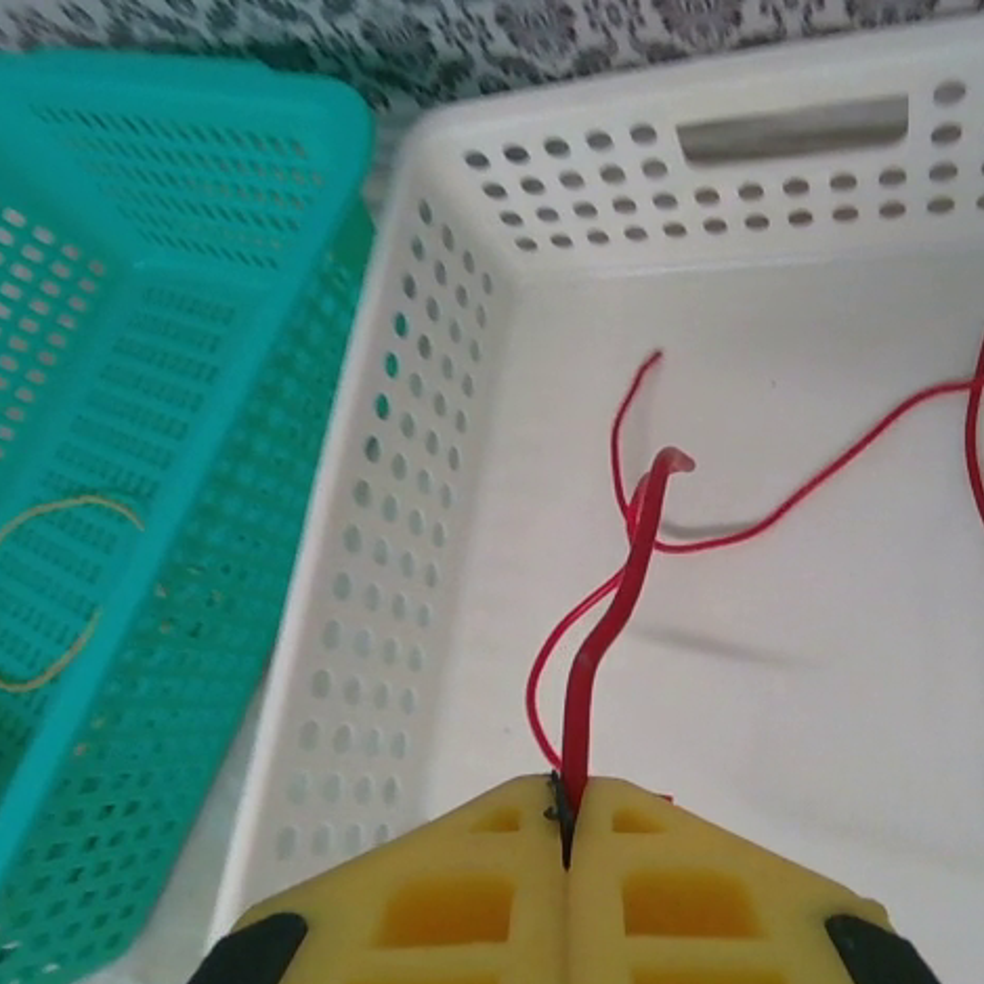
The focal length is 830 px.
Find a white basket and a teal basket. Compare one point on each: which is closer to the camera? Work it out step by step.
White basket: at (804, 682), depth ≈ 25.5 cm
Teal basket: at (133, 236), depth ≈ 41.7 cm
Compare the depths: 25.5 < 41.7
Closer to the camera: white basket
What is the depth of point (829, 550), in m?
0.27
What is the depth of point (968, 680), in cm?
23.9
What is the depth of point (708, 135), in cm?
25.8
